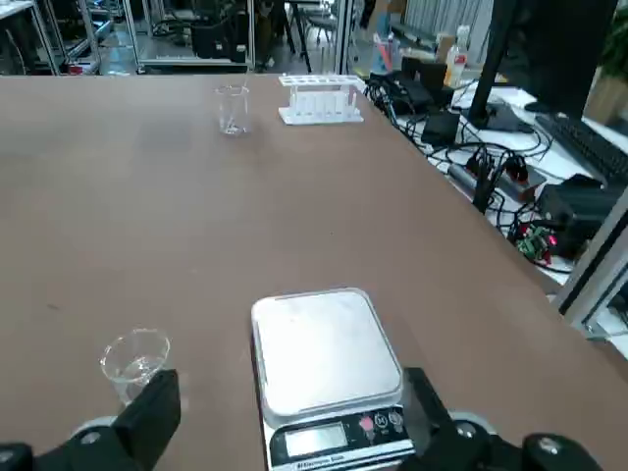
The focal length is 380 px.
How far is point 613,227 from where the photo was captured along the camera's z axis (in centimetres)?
43.0

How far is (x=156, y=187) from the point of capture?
0.702 meters

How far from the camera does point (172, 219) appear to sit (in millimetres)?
628

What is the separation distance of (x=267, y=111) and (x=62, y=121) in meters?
0.508

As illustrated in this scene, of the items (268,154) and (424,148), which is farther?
(424,148)

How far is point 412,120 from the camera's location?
105.5cm

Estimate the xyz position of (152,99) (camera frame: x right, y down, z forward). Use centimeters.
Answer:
(-46.5, -39.3, 107.9)

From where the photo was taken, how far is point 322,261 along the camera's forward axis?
0.569 meters

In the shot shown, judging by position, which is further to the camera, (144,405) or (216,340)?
(216,340)

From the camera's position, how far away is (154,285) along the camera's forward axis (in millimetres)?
508

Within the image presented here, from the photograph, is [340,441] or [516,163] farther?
[516,163]

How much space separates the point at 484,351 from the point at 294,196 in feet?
1.345

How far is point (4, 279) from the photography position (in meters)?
0.498

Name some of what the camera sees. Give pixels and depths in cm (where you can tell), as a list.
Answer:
- balance (328,369): 38.2 cm
- small beaker (136,362)

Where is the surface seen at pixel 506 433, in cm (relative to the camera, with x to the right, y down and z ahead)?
(19.3, 19.8, 37.9)

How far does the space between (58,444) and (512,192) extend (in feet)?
2.703

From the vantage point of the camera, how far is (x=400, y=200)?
0.723 m

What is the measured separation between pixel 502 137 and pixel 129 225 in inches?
37.96
